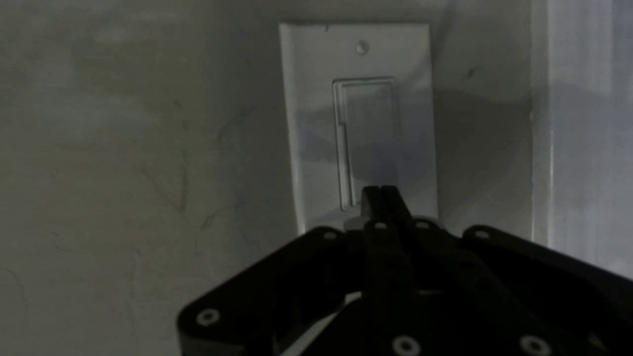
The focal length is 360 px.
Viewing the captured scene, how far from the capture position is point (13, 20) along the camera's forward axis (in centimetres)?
16.5

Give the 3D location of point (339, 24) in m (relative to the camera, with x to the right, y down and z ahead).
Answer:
(0.011, -0.082, 0.192)

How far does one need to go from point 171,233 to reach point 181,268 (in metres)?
0.02

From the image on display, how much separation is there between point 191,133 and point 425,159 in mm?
130

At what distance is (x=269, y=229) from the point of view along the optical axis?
0.654 feet

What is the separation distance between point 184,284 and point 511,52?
0.781 ft

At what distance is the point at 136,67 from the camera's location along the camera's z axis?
177mm

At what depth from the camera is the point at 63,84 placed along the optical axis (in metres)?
0.17

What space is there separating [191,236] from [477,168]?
176 millimetres

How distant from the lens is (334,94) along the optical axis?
0.633ft

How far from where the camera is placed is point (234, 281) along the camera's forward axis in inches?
3.85

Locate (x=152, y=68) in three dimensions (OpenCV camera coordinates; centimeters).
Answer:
(-8.2, -5.5, 17.8)

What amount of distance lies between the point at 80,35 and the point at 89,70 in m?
0.02

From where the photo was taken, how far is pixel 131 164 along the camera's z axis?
18.0 cm

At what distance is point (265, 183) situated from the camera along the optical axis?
19.6cm

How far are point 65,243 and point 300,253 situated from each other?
0.442ft

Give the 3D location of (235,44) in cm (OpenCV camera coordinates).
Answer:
(-4.3, -7.0, 18.6)

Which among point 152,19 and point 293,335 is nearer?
point 293,335

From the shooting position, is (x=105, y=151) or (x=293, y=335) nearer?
(x=293, y=335)

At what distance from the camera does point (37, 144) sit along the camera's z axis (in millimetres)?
170
